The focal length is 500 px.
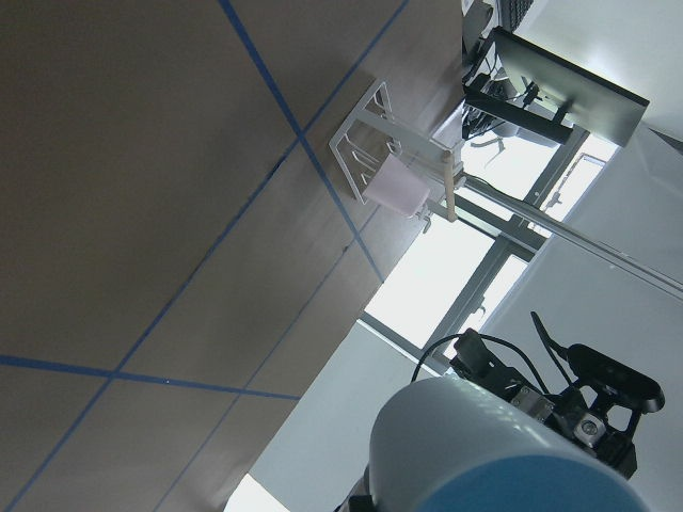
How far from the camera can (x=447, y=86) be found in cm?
102.6

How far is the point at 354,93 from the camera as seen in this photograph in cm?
74.0

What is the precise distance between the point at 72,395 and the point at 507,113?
108.9cm

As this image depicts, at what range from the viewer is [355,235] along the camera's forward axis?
105.1 centimetres

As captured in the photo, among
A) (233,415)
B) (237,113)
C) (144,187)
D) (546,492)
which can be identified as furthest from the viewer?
(233,415)

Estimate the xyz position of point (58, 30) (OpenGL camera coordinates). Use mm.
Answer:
(-206, 166, -358)

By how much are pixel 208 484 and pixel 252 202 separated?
765mm

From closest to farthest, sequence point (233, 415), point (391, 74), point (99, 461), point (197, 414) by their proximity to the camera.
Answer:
1. point (99, 461)
2. point (391, 74)
3. point (197, 414)
4. point (233, 415)

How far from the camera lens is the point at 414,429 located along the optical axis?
0.161 m

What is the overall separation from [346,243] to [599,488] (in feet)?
2.996

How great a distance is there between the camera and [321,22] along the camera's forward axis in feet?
1.947

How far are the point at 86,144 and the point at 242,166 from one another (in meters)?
0.213

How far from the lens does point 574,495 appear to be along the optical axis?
0.413ft

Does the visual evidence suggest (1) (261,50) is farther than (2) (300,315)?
No

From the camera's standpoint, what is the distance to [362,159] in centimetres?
87.9

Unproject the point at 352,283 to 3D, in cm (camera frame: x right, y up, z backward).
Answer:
(2.5, -5.9, -119.7)

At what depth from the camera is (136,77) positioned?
430mm

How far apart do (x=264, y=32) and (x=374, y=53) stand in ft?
0.810

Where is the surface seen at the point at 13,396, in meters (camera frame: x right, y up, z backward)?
(-0.339, -0.142, -0.509)

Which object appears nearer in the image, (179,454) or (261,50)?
(261,50)

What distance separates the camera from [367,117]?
75.1 cm

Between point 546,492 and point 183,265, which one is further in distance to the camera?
point 183,265

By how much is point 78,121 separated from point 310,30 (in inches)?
11.58
